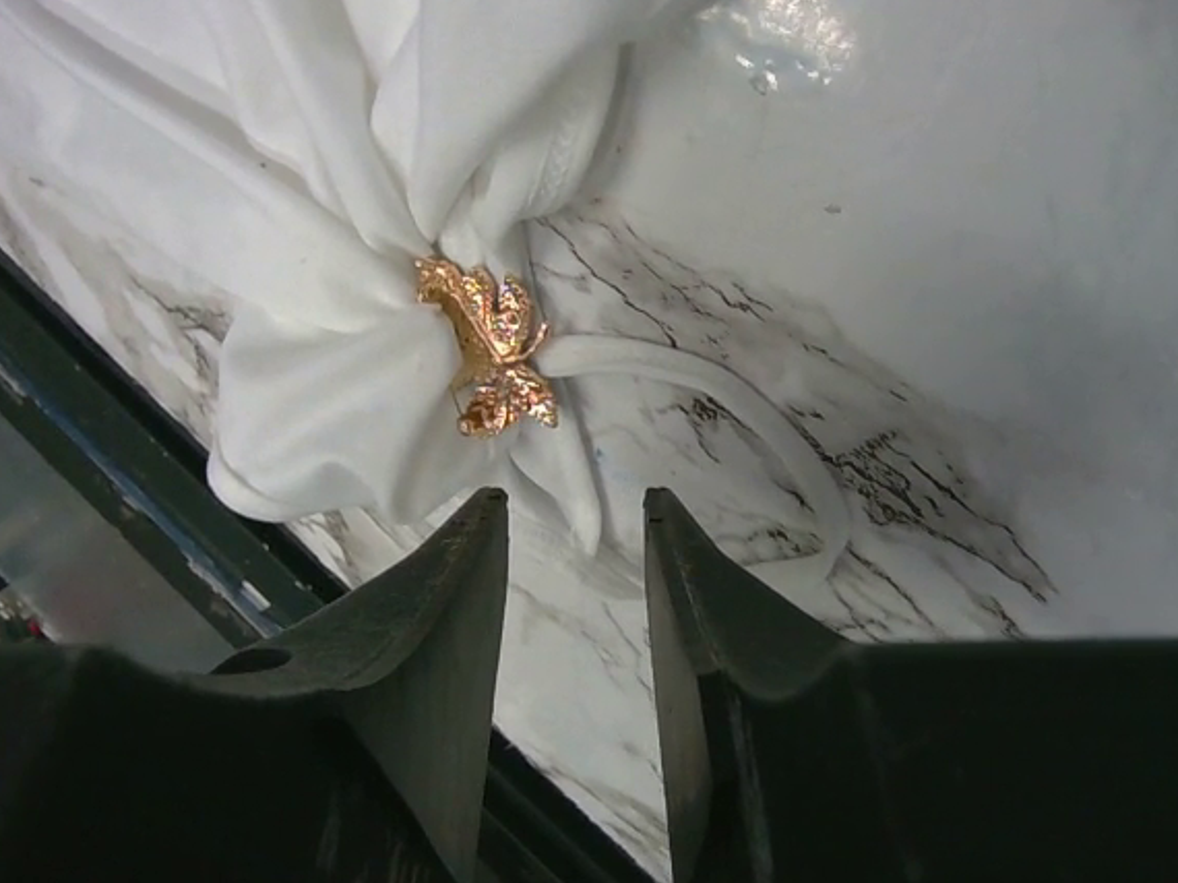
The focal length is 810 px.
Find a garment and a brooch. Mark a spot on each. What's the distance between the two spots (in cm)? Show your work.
Garment: at (459, 67), depth: about 11.6 cm
Brooch: at (488, 342), depth: about 17.0 cm
Gap in the image plane: about 3.6 cm
Depth gap = 17.0 - 11.6 = 5.4 cm
Distance = sqrt(gap in the image plane^2 + depth gap^2) = sqrt(3.6^2 + 5.4^2) = 6.5 cm
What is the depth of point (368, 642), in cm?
8.0
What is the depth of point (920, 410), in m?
0.131
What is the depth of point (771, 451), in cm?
15.3
